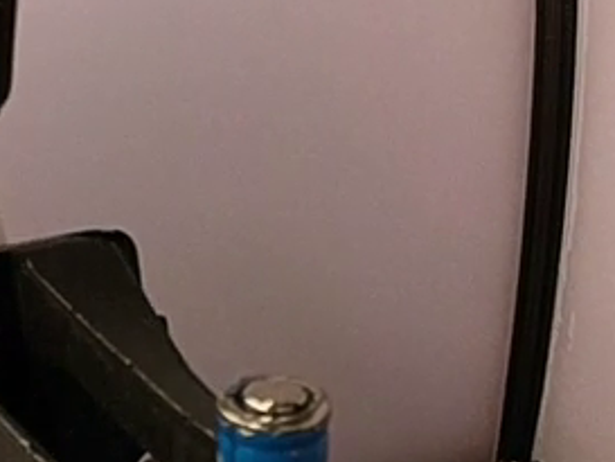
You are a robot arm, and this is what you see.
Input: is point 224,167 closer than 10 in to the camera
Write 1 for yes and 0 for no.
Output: 0
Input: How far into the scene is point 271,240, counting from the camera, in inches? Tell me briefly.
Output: That's 26.1 in.
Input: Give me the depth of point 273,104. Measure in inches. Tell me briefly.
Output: 24.9 in.
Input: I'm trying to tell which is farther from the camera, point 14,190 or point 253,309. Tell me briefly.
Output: It would be point 253,309.
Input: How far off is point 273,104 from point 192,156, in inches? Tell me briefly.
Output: It's about 3.1 in.
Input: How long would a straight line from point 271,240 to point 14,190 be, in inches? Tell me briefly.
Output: It's about 8.7 in.
